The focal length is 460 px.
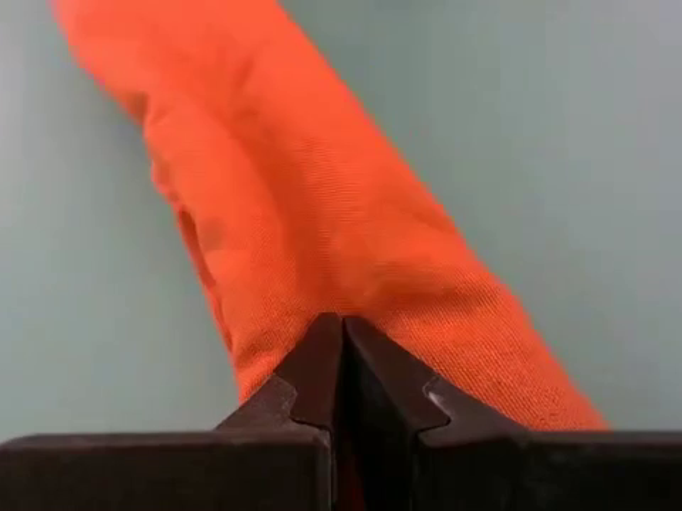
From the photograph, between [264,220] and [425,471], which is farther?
[264,220]

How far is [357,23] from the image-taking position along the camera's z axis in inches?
6.66

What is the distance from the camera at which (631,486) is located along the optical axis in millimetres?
39

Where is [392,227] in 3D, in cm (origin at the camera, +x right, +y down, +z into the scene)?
(1.2, -0.7, 11.5)

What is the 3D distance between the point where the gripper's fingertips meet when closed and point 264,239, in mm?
31

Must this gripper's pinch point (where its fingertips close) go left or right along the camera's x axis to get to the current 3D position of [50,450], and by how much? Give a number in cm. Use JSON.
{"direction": "left", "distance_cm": 2.2}

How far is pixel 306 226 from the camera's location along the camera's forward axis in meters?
0.118

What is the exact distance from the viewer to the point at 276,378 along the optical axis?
7.3 centimetres

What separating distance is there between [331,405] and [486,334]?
0.174ft

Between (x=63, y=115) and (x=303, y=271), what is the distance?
129 millimetres

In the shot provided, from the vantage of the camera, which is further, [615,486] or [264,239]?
[264,239]

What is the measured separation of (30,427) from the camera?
0.140 meters

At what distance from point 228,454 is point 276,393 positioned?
3.4cm

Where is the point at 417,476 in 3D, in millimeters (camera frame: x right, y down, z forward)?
(10, 29, 60)

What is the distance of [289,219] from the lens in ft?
0.392

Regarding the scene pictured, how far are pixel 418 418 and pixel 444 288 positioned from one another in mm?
51

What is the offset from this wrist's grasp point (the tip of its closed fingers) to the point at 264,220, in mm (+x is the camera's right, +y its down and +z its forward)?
(-20, -29, 8)

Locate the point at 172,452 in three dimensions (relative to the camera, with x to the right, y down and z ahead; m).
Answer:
(-0.013, 0.015, 0.034)

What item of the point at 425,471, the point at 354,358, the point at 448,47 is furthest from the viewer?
the point at 448,47

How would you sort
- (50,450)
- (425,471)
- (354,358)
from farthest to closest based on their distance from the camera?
(354,358), (425,471), (50,450)

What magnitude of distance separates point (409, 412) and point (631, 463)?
0.100 feet

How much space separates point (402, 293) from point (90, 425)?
0.108m

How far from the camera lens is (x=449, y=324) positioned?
10.8cm

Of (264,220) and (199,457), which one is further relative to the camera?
(264,220)

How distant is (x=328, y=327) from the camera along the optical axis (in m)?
0.098

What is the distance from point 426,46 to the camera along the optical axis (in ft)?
0.535

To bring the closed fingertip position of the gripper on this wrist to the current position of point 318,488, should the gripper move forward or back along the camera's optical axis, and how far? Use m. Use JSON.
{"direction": "back", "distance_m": 0.072}
